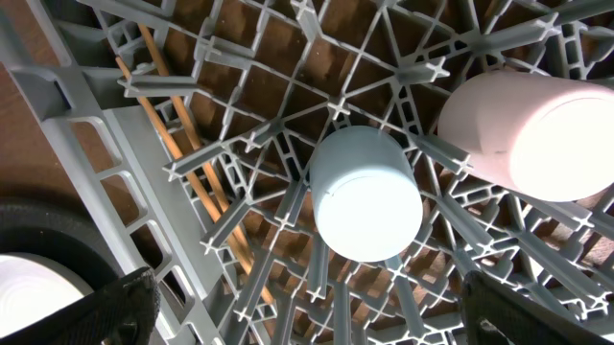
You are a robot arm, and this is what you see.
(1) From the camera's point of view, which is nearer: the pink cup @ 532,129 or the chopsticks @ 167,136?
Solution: pink cup
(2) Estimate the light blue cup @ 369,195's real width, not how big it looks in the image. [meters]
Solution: 0.055
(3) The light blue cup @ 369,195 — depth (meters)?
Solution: 0.162
